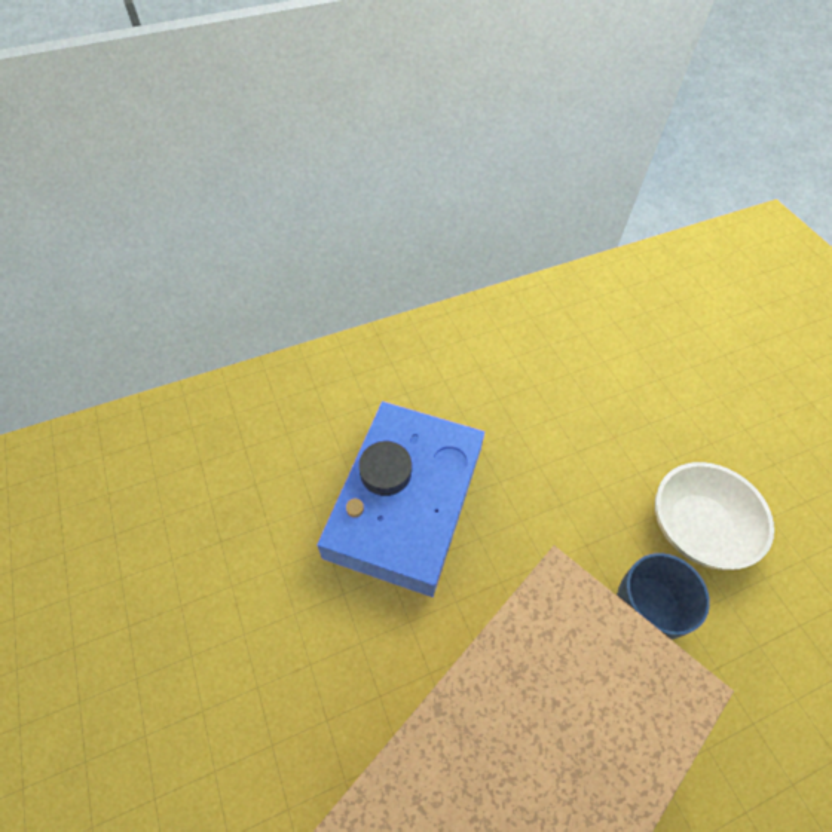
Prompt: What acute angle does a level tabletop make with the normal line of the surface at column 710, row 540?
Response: 90 deg.

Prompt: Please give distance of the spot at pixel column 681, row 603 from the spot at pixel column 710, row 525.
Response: 4 inches.

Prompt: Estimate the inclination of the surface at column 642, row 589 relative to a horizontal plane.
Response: 0 deg.

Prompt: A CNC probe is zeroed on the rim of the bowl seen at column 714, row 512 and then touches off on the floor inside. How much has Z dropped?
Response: 1 inch.

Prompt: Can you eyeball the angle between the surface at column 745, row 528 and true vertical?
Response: 54 deg.

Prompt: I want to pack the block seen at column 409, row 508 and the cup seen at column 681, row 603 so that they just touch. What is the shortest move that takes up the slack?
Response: 6 inches.

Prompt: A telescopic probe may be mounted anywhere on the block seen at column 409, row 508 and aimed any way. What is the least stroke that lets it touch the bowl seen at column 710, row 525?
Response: 7 inches.

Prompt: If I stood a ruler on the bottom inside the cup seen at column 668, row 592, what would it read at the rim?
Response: 2 inches.

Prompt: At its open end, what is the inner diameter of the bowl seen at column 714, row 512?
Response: 4 inches.

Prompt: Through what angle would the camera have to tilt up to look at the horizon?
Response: 58 deg.

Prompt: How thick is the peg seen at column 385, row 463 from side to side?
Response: 2 inches.

